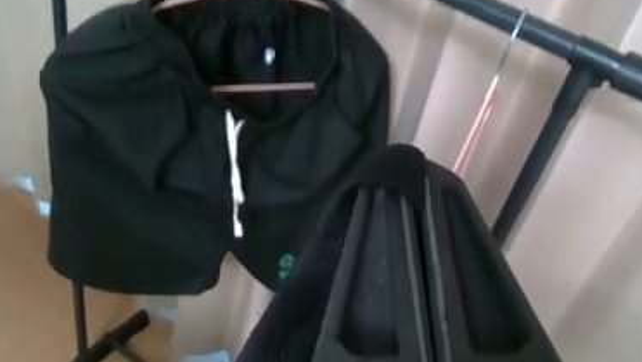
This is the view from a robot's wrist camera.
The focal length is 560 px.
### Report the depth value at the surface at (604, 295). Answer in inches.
around 31.3 inches

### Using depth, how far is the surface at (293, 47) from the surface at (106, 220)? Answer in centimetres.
around 33.0 centimetres

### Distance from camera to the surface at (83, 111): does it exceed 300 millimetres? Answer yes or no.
yes

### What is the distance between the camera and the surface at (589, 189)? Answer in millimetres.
around 735 millimetres

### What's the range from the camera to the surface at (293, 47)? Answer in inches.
around 29.4 inches

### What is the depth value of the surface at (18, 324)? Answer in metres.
around 1.480 metres

